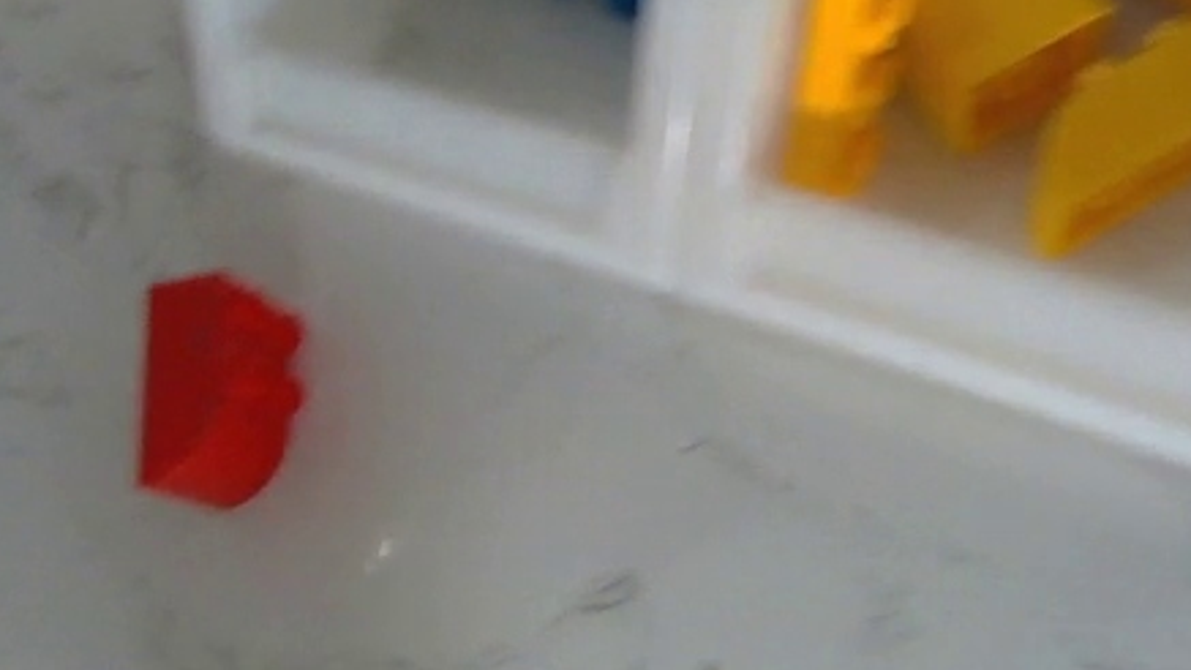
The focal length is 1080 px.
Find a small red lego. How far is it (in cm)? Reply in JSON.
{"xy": [224, 396], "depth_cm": 23.1}
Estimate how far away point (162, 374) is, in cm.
23.5
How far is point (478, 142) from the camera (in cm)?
22.2
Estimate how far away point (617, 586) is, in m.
0.231
